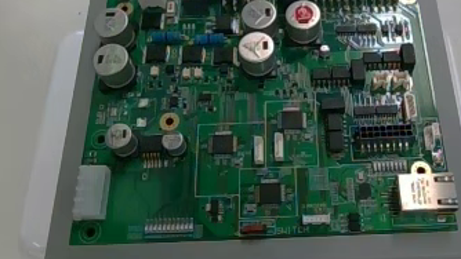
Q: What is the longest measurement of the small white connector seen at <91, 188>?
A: around 2.5 cm
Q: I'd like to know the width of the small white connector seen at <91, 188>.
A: About 1.4 cm across.
